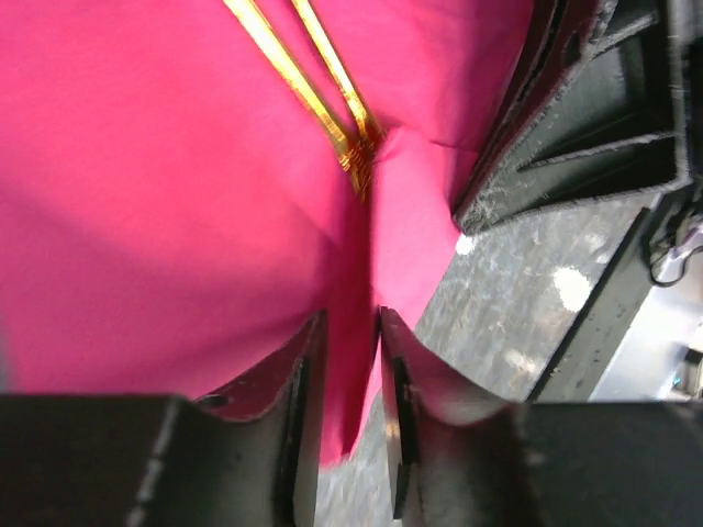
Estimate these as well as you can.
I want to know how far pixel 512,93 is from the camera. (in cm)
15.5 centimeters
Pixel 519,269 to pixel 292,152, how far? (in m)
0.169 meters
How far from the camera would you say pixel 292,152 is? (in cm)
12.6 centimeters
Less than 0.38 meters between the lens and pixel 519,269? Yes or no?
Yes
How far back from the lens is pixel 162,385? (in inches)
4.9 inches
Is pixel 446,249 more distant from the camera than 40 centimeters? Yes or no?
No
